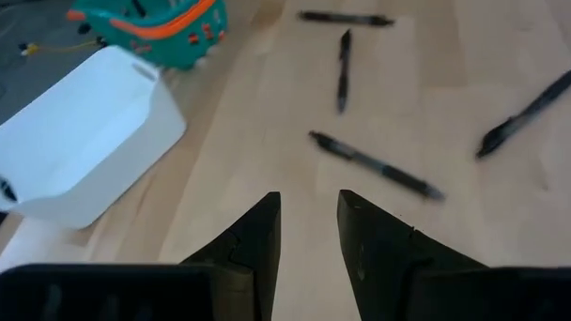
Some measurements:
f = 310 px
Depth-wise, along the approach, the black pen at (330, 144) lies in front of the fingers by 20.1 centimeters.
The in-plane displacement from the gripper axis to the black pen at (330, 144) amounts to 4.5 centimeters to the right and 4.0 centimeters down.
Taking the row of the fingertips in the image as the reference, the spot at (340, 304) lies below it.
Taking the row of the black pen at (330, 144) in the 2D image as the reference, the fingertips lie below it.
